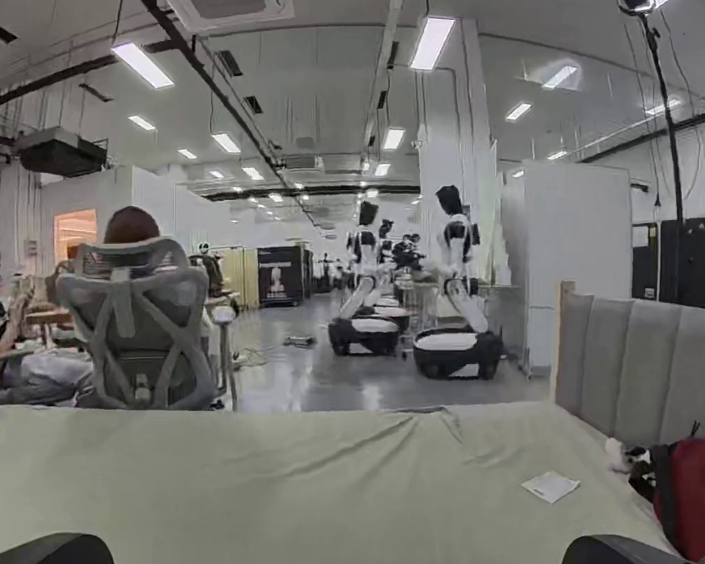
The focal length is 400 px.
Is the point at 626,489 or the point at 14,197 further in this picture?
the point at 14,197

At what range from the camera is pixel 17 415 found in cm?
96.5

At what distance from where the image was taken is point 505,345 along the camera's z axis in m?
3.549

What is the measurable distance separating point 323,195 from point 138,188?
3441 millimetres

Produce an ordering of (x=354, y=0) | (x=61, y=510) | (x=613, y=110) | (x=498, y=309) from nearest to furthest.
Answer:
(x=61, y=510), (x=498, y=309), (x=354, y=0), (x=613, y=110)

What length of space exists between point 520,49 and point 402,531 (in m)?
7.649

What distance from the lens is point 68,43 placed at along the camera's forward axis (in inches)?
153.94

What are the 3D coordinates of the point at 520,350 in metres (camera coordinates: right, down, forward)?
(1.454, 0.559, 3.186)

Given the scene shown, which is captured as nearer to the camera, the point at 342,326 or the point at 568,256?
the point at 568,256

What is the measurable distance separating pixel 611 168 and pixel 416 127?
4680 mm

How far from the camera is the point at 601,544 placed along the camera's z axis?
67mm

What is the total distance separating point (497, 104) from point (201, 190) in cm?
583.9

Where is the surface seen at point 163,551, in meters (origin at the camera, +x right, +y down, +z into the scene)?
(-0.294, 0.404, 0.461)

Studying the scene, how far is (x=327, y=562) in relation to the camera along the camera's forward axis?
18.43 inches

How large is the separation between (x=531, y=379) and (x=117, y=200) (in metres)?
6.768

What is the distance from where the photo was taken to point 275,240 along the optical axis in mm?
7469

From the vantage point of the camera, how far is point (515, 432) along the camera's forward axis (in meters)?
0.903

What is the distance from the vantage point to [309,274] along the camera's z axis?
708.1 centimetres

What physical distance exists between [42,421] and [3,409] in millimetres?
295

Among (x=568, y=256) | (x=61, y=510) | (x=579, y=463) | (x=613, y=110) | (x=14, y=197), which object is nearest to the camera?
(x=61, y=510)

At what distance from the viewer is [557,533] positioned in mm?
491

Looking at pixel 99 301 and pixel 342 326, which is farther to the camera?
pixel 342 326

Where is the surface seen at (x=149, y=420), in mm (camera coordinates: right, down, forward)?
(-598, 389, 1006)
